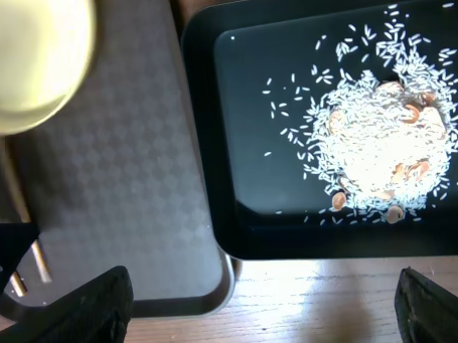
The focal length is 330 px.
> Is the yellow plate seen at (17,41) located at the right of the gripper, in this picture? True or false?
False
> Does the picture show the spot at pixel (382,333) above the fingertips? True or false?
False
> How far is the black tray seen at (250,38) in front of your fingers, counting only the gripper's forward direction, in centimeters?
~20 cm
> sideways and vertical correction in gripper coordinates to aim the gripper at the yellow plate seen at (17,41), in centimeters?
Left by 21 cm / up by 6 cm
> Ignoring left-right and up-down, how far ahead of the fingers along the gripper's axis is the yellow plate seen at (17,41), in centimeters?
~23 cm
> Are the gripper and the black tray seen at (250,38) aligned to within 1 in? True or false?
False
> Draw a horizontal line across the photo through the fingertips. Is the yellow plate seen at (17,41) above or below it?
Above
